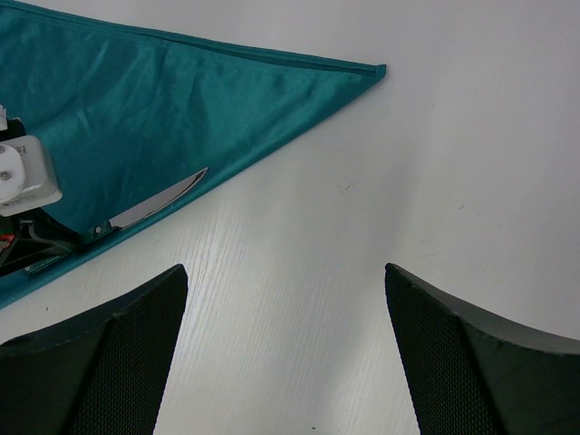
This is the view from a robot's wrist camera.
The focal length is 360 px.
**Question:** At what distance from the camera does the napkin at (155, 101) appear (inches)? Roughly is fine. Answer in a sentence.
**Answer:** The napkin at (155, 101) has a depth from the camera of 15 inches.

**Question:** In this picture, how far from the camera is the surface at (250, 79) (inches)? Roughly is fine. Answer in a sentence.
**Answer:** The camera is separated from the surface at (250, 79) by 14 inches.

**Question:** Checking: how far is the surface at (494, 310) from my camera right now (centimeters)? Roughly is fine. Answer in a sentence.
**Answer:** The depth of the surface at (494, 310) is 32 centimeters.

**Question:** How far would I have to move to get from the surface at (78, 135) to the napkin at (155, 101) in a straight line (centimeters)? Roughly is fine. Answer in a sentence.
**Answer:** The vector from the surface at (78, 135) to the napkin at (155, 101) has a length of 10 centimeters.

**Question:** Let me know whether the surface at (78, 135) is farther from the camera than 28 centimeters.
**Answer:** yes

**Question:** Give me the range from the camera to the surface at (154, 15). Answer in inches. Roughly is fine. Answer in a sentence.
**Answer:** Seen from the camera, the surface at (154, 15) lies at a depth of 15 inches.

